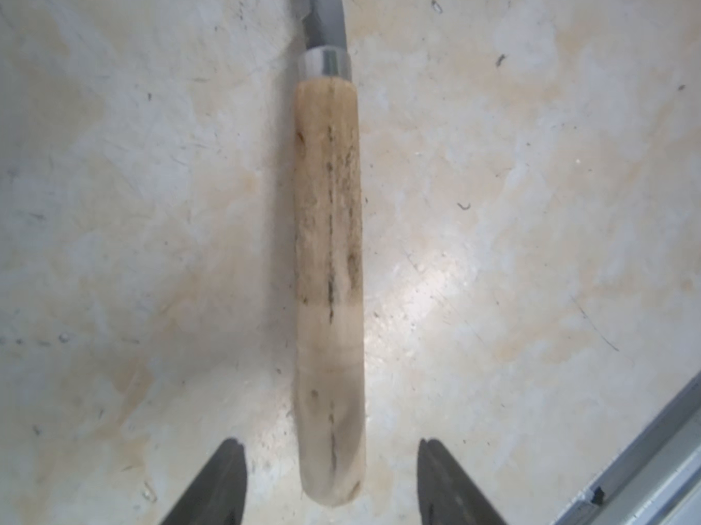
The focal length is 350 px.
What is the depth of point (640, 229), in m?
0.149
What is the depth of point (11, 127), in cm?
10.2
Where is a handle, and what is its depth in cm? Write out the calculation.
Location: (328, 170)
Endpoints: (329, 76), (330, 505)
Apparent size = sqrt((330 - 329)^2 + (505 - 76)^2) = 429 px
Actual size ≈ 12.8 cm
Depth = focal length * actual size / apparent size = 350 * 12.8 / 429 = 10.4 cm
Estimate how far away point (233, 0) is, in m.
0.109
